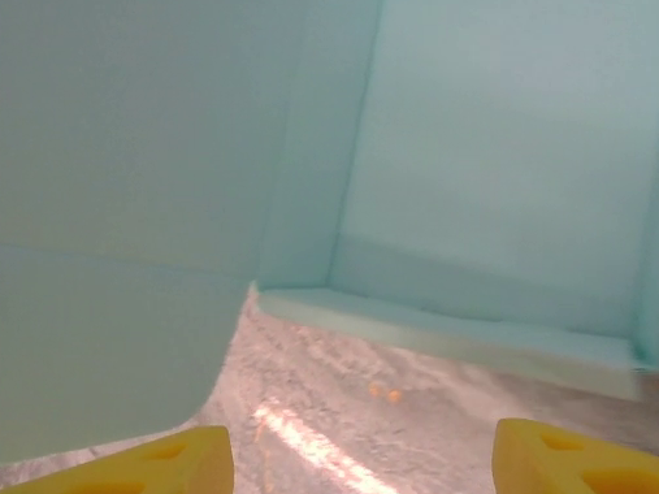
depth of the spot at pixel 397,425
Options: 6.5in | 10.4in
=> 6.5in
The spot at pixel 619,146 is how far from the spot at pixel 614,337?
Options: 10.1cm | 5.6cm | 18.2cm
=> 5.6cm
